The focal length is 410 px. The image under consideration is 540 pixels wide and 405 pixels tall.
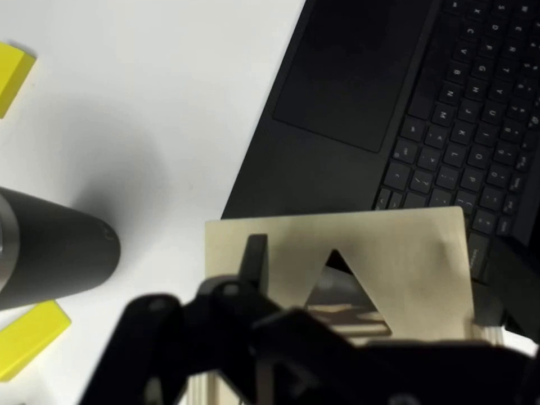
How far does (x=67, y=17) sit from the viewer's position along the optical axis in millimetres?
373

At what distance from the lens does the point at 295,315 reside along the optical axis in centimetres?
9.7

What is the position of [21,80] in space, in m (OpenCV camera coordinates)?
(-0.210, -0.104, 0.366)

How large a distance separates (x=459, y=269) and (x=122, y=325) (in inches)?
5.78

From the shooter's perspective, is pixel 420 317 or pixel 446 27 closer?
pixel 420 317

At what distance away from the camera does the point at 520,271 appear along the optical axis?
131 millimetres

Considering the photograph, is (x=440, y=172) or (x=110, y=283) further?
(x=110, y=283)

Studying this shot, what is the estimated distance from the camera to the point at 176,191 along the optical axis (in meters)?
0.343

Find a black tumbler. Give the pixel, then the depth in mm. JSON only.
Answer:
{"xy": [61, 248], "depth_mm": 251}

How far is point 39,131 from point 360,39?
280mm

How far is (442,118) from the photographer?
0.321 m

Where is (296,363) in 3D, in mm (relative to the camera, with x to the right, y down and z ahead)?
(5, 33, 83)

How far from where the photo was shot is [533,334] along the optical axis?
0.125m

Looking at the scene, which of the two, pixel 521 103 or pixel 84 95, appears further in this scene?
pixel 84 95

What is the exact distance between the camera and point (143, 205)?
34.4 centimetres

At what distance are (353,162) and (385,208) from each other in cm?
4.4

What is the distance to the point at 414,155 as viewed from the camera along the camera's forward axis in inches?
12.51

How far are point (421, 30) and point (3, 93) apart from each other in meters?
0.349
